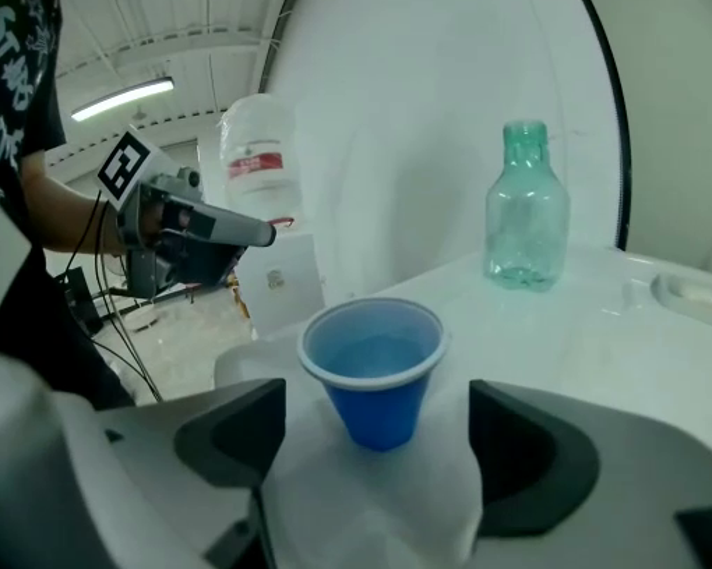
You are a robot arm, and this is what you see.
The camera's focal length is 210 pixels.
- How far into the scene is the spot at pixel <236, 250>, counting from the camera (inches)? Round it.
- It's roughly 8 inches from the lens.
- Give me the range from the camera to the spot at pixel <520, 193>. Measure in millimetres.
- Roughly 230 millimetres.
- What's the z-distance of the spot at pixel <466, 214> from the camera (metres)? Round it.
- Estimated at 0.46 metres.
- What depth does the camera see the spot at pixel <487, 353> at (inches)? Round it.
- Roughly 7 inches from the viewpoint.
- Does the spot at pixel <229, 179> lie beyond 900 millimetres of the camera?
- no
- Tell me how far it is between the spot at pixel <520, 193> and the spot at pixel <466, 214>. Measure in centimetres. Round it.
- About 24 centimetres apart.
